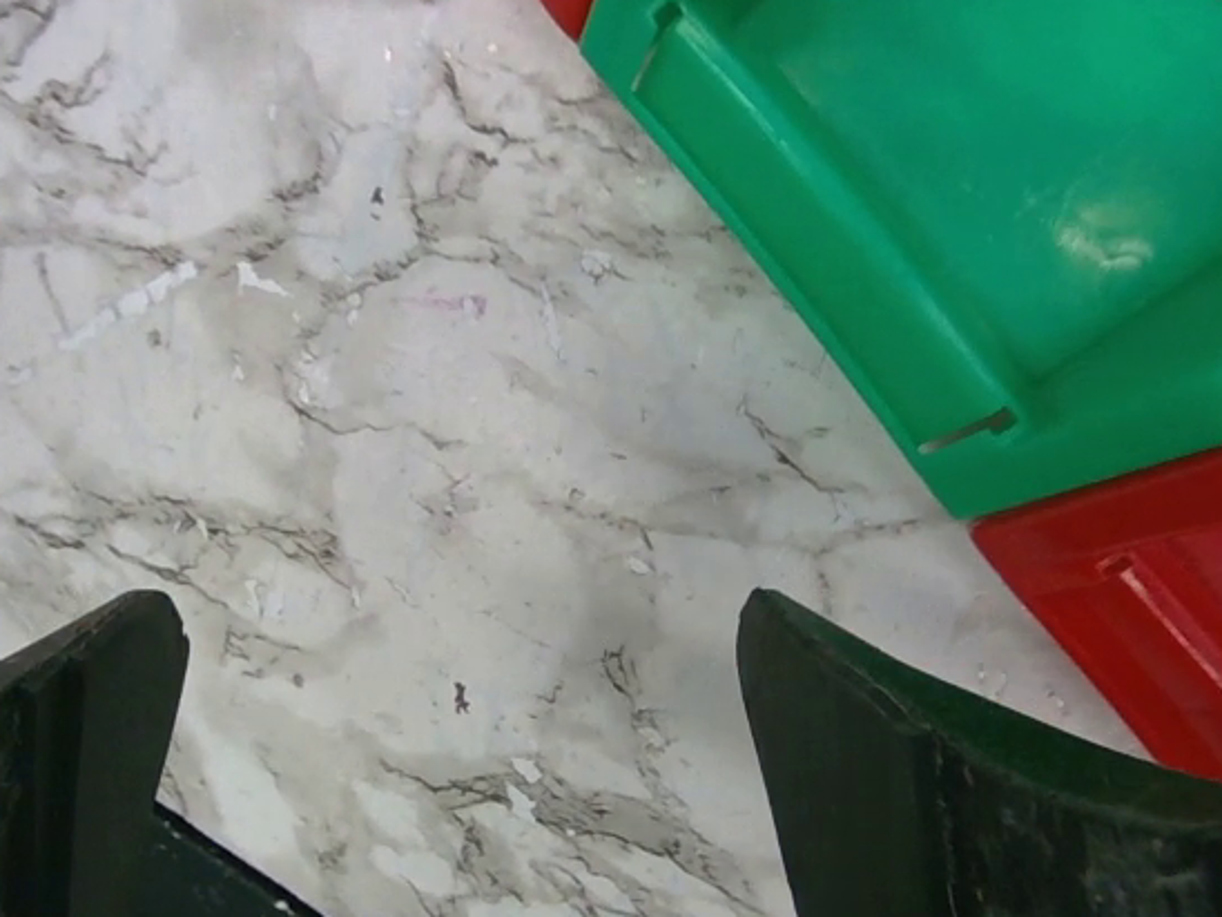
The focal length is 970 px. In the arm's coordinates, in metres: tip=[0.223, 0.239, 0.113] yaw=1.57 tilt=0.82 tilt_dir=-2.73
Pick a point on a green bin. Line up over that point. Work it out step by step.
Green bin: pixel (1058, 161)
Spot straight below the gripper: (629, 513)
Gap right in the image ≈ 0.088 m
Gap up in the image ≈ 0.076 m
Image right, in the arm's axes = (cos(yaw), sin(yaw)) = (cos(1.57), sin(1.57)) = (0.001, 1.000)
Image up, in the arm's axes = (-sin(yaw), cos(yaw)) = (-1.000, 0.001)
Move = gap right × image right + gap up × image up = 0.088 × (0.001, 1.000) + 0.076 × (-1.000, 0.001) = (-0.076, 0.088) m
Target = tip + move = (0.223, 0.239) + (-0.076, 0.088) = (0.147, 0.327) m
Length of the move = √((-0.076)² + 0.088²) = 0.116 m
Lined up before moving (within 0.02 m)? 0.116 ≥ 0.02, so no
